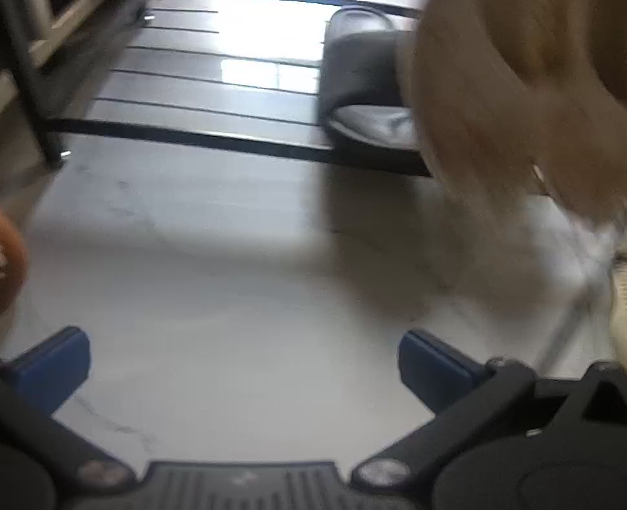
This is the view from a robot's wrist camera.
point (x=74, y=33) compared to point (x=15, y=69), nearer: Point (x=15, y=69).
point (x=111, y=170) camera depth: 45.4 centimetres.
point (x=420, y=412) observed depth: 35.4 centimetres.
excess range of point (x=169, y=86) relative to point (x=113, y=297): 15.8 centimetres.
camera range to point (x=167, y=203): 43.7 centimetres.
